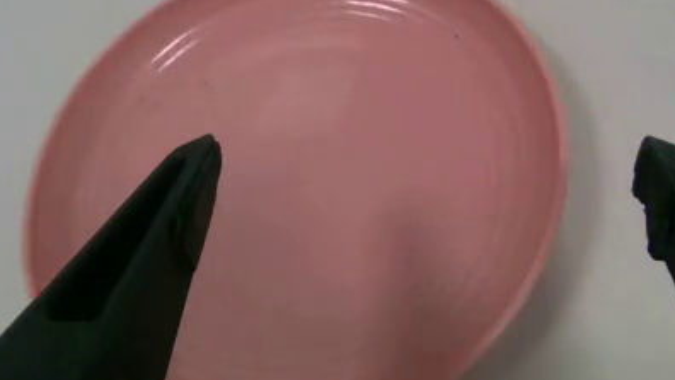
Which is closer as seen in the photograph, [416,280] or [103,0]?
[416,280]

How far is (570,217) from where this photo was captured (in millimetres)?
163

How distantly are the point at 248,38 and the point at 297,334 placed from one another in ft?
0.367

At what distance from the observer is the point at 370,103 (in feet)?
0.648

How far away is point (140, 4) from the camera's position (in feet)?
0.833

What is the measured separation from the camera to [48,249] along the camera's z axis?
18.9 centimetres

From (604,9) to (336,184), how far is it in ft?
0.380

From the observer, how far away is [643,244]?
15.4 centimetres

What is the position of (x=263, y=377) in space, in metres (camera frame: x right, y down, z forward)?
(-0.021, 0.054, 0.167)

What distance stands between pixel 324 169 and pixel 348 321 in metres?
0.054

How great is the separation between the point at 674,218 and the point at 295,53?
0.477ft

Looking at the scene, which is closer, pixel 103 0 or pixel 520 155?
pixel 520 155

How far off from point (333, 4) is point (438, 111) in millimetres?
60

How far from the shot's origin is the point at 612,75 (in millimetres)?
179

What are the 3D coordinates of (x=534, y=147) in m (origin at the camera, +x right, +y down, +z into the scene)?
(0.057, -0.012, 0.156)

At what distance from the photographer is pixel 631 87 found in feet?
0.575

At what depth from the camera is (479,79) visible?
17.4 centimetres

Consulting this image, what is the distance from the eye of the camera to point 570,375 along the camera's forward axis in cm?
14.5

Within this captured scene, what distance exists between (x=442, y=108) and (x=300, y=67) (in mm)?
58

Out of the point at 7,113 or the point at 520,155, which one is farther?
the point at 7,113

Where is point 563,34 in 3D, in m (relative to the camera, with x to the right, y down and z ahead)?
(0.081, -0.056, 0.191)
